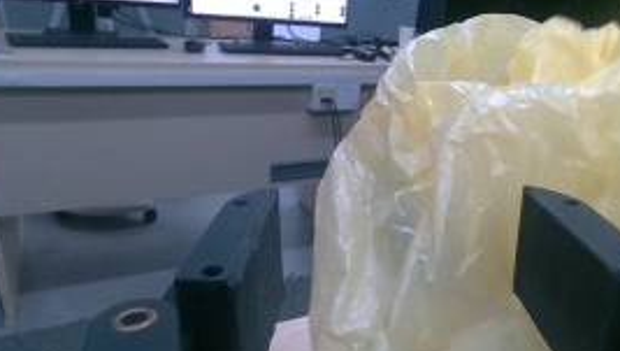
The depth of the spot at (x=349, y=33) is 2.03 metres.
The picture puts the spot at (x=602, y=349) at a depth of 0.07 metres.
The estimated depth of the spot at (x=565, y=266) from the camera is 0.08 metres.
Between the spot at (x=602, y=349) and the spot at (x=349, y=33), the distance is 2.05 metres.
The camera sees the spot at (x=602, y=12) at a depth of 1.31 metres.
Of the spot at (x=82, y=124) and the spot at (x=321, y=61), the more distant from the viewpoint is the spot at (x=321, y=61).
